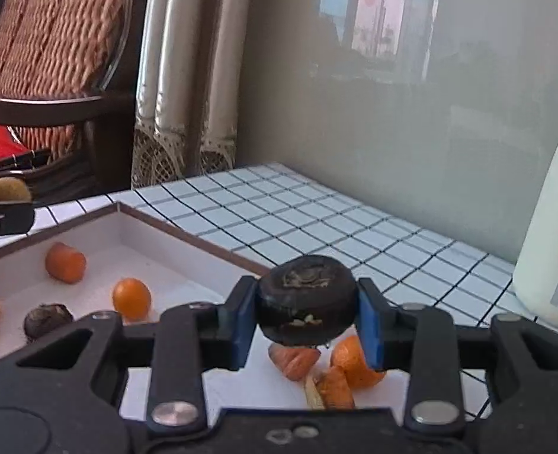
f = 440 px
Query: If I'm looking through this camera, how far away is the point at column 222, row 263?
a: 368 millimeters
b: 545 millimeters
c: 1195 millimeters
d: 807 millimeters
Result: a
Query: Looking at this photo, is the point at column 544, row 149 or the point at column 365, row 38 farther from where the picture was taken?
a: the point at column 365, row 38
b: the point at column 544, row 149
Result: a
Query: the depth at the point at column 1, row 331?
a: 839 millimeters
b: 286 millimeters
c: 167 millimeters
d: 490 millimeters
Result: b
